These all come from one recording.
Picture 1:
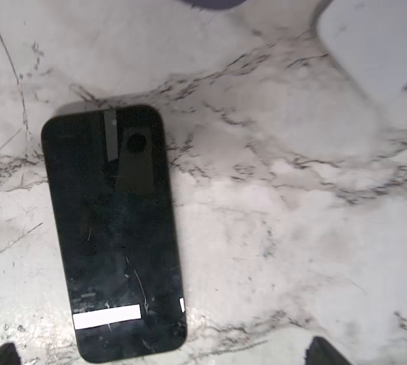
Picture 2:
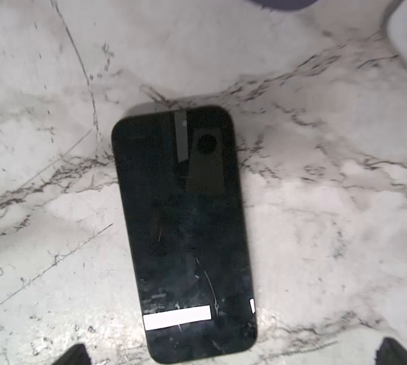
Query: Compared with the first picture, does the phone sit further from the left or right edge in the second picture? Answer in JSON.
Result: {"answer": "left"}
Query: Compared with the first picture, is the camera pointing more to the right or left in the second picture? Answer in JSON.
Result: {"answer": "left"}
